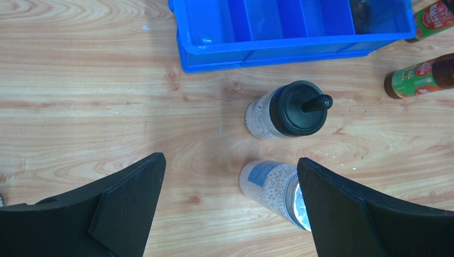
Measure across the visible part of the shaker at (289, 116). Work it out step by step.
Real span ≈ 5.6 cm
Edge pixels: (284, 86), (293, 137)
Span in the image = sqrt((293 - 284)^2 + (137 - 86)^2) = 52 px
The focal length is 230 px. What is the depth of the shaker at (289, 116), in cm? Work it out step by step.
Depth = focal length * real span / span in the image = 230 * 5.6 / 52 = 24.8 cm
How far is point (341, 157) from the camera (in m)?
0.391
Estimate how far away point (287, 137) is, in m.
0.273
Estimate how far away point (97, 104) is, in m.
0.294
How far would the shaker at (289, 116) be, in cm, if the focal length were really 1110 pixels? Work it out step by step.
Depth = focal length * real span / span in the image = 1110 * 5.6 / 52 = 119.5 cm
